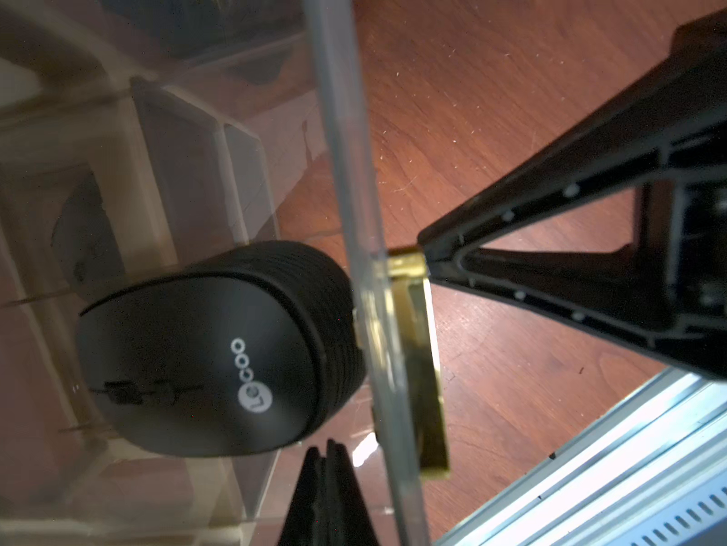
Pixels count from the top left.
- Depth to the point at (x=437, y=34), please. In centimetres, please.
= 23.5
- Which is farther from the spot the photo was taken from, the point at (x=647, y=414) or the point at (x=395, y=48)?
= point at (x=647, y=414)
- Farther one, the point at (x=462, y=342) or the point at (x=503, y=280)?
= point at (x=462, y=342)
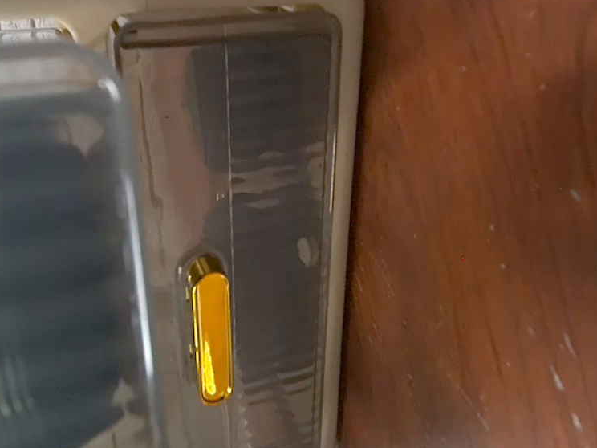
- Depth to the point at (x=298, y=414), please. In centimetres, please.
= 19.3
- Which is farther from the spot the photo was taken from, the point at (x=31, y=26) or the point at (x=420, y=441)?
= point at (x=420, y=441)
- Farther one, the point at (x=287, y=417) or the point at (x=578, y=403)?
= point at (x=287, y=417)
